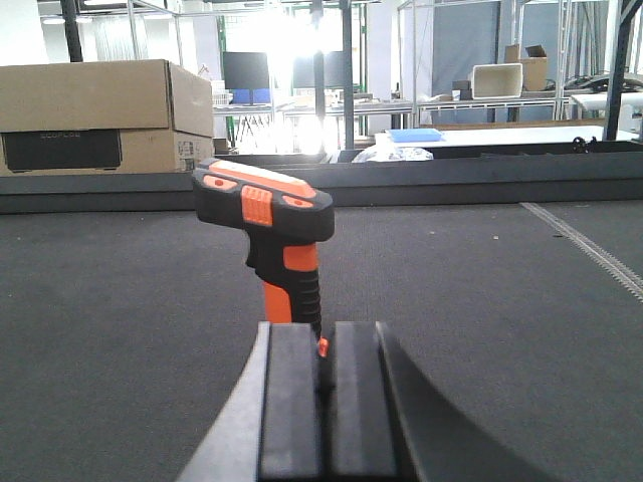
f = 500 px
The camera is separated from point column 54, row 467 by 335 mm.
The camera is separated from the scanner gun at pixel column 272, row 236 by 358 mm.
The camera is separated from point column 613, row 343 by 443 mm.
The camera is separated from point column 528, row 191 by 916 mm.
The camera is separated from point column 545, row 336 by 461 mm.
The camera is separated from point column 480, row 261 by 649 mm.
